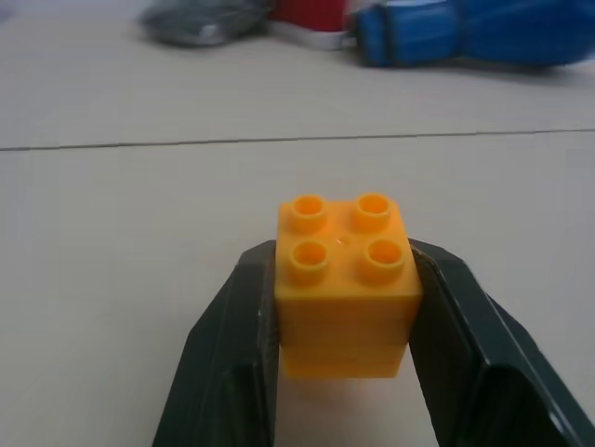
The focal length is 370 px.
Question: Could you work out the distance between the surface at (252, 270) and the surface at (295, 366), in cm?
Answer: That's roughly 3.1 cm.

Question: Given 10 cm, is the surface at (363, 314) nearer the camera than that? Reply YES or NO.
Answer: YES

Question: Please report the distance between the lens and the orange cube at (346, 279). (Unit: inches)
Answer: The orange cube at (346, 279) sits about 3.0 in away.

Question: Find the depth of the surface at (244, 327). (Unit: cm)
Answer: Roughly 6.2 cm.

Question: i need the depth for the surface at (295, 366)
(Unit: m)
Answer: The depth is 0.091 m.

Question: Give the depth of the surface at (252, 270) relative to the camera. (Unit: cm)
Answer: Depth: 7.5 cm.

